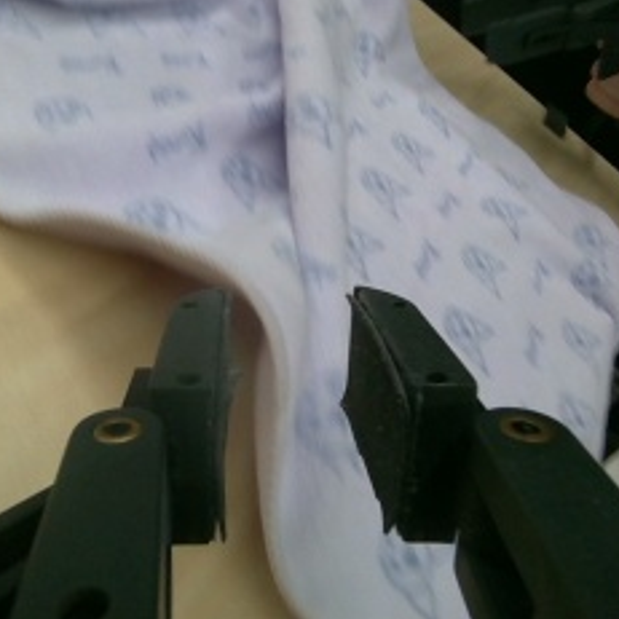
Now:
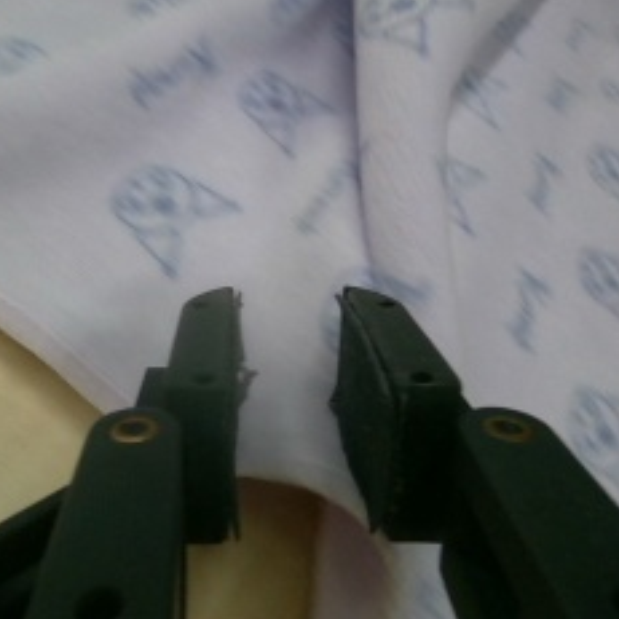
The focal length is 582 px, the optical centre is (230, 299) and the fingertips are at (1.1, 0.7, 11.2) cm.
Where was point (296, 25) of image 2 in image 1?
[264, 130]
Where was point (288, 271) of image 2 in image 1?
[251, 294]
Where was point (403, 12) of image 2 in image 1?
[313, 121]
